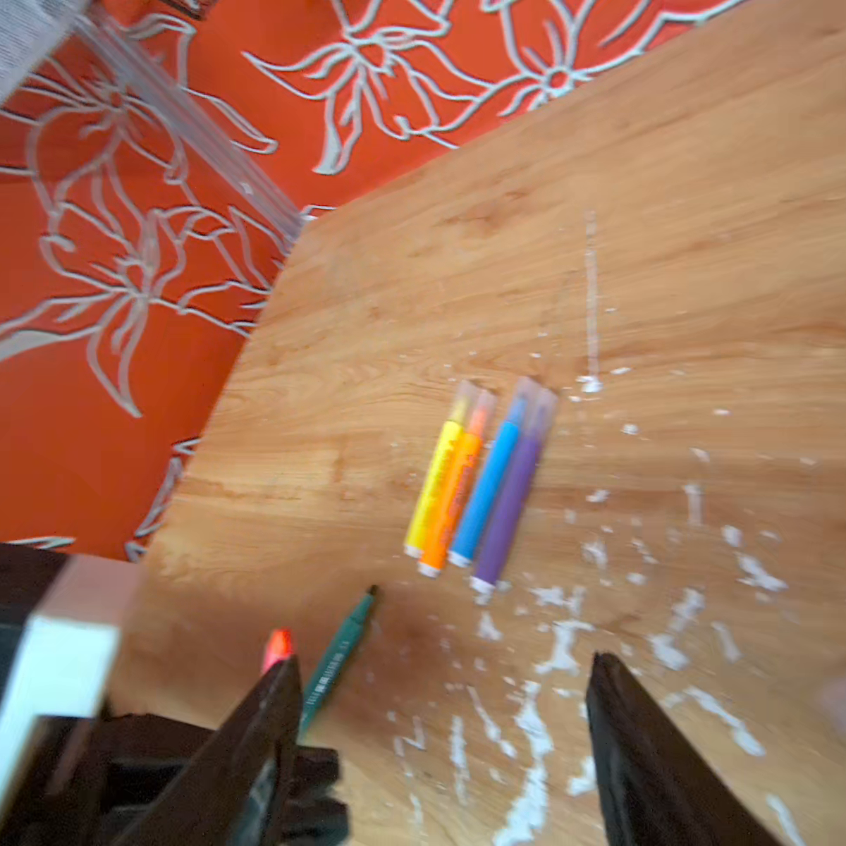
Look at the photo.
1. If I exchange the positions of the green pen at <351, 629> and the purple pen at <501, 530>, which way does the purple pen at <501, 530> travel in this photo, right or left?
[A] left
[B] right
[A]
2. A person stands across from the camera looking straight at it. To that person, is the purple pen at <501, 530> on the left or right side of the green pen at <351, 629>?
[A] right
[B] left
[B]
